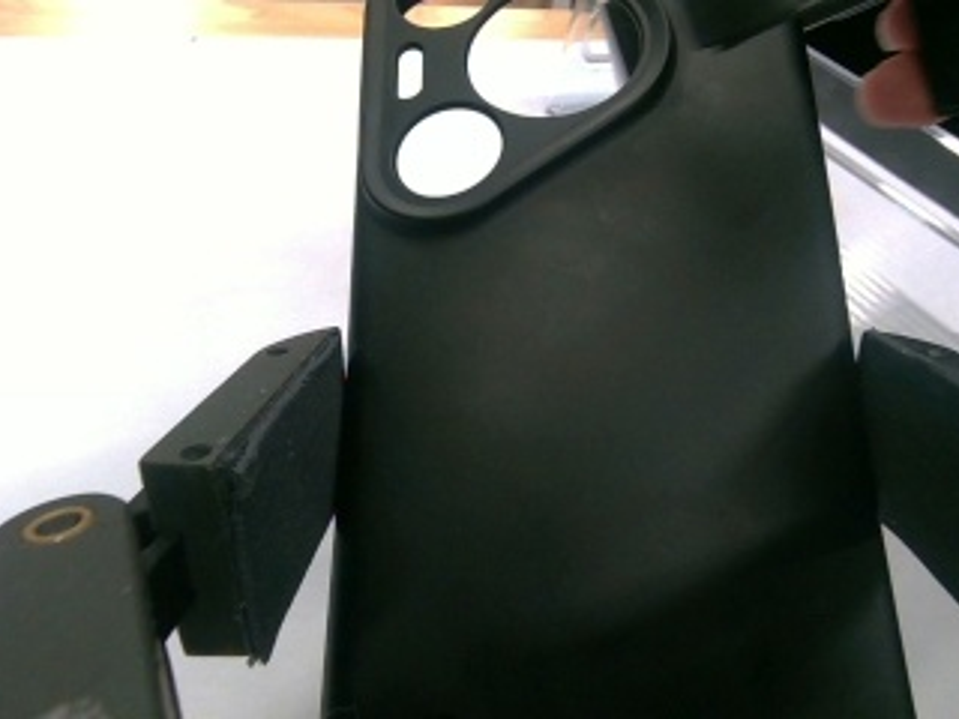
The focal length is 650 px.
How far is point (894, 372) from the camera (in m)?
0.084
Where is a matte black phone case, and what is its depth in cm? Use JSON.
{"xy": [612, 549], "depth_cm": 8.7}
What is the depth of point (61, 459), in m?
0.164
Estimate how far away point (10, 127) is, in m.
0.247
